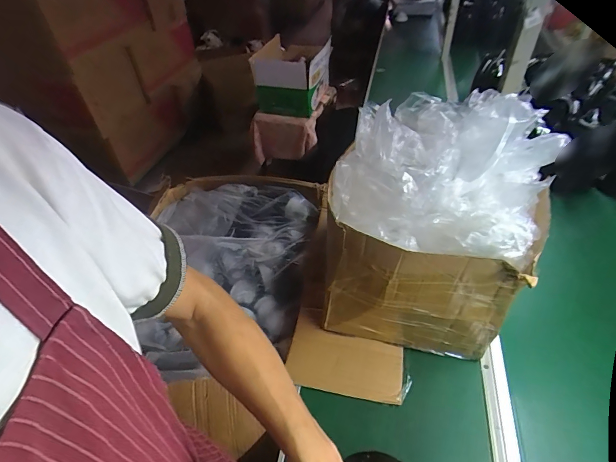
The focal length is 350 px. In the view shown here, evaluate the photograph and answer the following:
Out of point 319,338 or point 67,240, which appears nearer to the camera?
point 67,240

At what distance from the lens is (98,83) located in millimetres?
1786

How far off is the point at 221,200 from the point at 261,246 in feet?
0.754

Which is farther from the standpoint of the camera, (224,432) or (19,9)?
(19,9)

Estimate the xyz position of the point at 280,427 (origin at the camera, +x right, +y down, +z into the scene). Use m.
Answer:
(-0.027, 0.194, 0.348)

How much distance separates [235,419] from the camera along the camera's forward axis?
0.655 meters

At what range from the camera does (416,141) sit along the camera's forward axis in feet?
1.755

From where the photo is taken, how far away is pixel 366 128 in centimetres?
62.5

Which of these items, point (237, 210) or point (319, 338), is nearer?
point (319, 338)

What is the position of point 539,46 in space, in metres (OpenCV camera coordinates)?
(0.697, -0.555, 1.060)

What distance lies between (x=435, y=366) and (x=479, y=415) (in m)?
0.101

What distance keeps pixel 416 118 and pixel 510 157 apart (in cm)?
21.7

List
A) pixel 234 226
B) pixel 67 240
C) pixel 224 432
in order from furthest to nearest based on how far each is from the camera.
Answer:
pixel 234 226
pixel 224 432
pixel 67 240

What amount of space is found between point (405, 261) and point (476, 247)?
9.4cm

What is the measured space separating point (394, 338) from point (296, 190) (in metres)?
0.512

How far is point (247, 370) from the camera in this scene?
1.182 ft

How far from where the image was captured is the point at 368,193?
556mm

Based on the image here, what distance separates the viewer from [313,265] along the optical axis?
2.678 feet

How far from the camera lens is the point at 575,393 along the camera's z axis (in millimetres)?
654

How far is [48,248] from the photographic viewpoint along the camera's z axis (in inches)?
7.76

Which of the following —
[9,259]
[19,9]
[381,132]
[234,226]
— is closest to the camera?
[9,259]

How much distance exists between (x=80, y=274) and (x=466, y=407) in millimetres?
626

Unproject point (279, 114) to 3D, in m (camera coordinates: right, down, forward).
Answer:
(-0.129, -0.528, 1.594)
